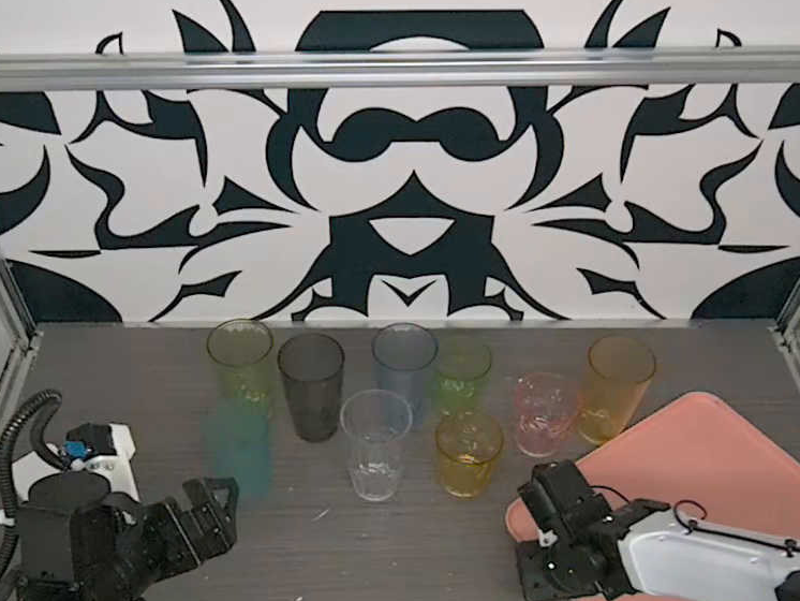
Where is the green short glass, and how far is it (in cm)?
(461, 364), 107.4 cm
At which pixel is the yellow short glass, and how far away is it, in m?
(467, 443), 1.046 m
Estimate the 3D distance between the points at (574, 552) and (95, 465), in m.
0.420
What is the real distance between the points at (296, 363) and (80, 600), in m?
0.508
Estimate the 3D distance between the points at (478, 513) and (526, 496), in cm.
22.1
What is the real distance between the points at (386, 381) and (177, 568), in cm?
43.4
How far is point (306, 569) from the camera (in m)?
0.967
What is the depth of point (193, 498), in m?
0.694
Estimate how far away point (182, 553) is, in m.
0.681
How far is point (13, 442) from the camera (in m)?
0.538
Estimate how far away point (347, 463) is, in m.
1.018
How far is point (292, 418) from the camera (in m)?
1.098
